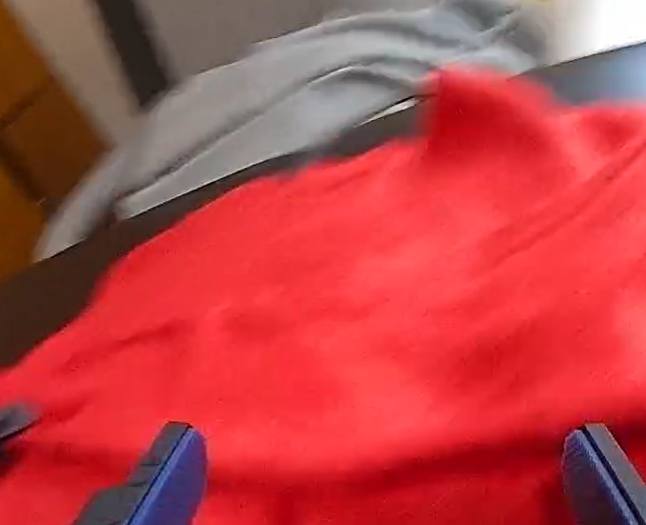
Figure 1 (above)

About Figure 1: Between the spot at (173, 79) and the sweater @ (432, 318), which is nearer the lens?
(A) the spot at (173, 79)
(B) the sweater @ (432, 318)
(B)
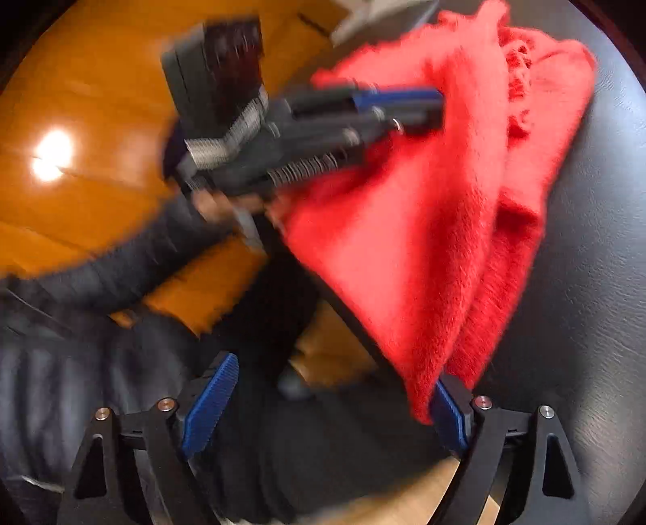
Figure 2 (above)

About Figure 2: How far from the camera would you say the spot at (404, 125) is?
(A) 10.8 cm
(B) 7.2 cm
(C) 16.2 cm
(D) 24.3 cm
(A)
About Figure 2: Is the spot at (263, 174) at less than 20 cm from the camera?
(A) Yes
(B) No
(A)
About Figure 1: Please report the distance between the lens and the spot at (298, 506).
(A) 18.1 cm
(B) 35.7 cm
(A)
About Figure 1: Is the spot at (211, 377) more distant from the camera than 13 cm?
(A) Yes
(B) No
(A)
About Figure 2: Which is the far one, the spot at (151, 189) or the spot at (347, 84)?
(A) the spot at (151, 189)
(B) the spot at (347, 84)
(A)
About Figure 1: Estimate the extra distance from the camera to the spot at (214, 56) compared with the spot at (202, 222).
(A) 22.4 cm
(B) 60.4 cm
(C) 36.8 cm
(B)
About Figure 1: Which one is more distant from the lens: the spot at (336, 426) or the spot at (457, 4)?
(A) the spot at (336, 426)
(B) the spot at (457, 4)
(B)
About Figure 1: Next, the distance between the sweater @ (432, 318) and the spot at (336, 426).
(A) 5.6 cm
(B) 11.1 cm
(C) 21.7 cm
(A)
